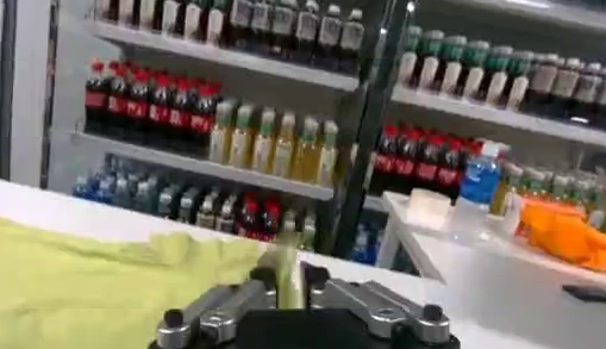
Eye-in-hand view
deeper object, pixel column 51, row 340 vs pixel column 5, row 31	Pixel column 5, row 31.
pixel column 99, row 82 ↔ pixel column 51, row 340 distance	1.14 metres.
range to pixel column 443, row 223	0.93 metres.
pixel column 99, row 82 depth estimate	1.22 metres.
